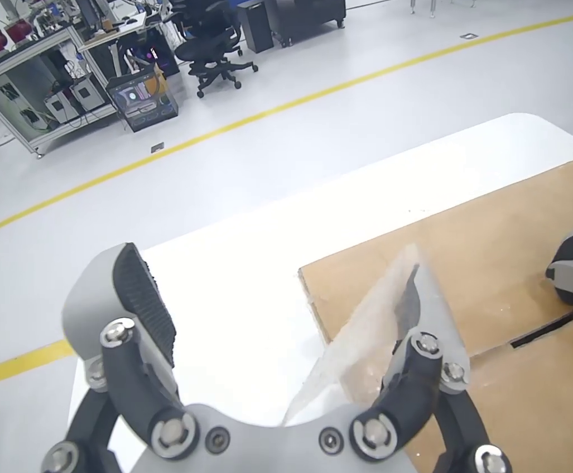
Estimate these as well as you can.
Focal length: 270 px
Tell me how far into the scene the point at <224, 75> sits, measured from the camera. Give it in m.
About 2.76m.

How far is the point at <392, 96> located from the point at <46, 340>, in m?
Roughly 2.61m in a straight line.

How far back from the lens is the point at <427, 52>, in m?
Somewhere near 2.38m.

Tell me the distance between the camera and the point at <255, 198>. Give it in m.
1.55m or so.

